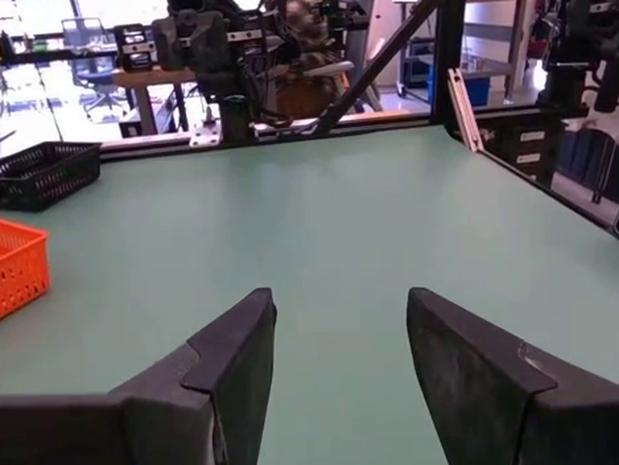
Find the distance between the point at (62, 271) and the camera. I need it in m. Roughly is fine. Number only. 0.44
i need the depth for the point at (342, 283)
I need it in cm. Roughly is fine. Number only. 41
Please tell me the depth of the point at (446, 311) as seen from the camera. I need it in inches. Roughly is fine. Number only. 4
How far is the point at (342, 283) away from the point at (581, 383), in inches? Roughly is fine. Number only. 14
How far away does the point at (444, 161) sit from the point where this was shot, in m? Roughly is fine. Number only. 0.66
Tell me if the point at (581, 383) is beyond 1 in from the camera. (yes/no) yes
